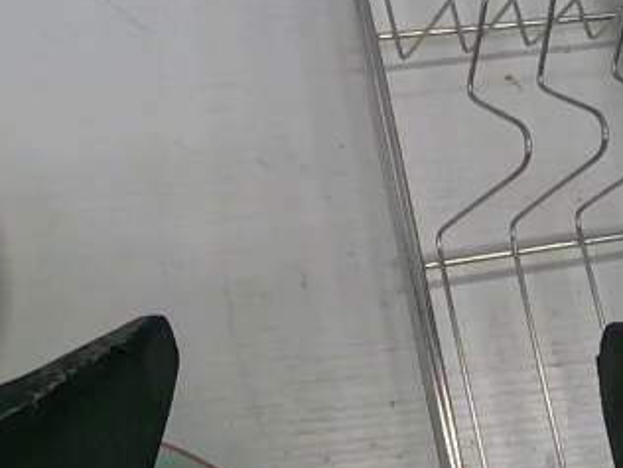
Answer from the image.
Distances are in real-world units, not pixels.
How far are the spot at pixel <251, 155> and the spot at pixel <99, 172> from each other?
6.6 cm
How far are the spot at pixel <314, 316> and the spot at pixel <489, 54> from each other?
15.4 cm
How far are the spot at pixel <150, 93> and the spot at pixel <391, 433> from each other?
18.8 cm
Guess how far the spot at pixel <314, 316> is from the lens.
32.9 cm
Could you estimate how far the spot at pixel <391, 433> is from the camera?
31.2 cm
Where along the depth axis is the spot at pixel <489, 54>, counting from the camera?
37.0 cm
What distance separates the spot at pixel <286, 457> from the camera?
31.0 cm
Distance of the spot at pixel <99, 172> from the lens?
35.5 cm
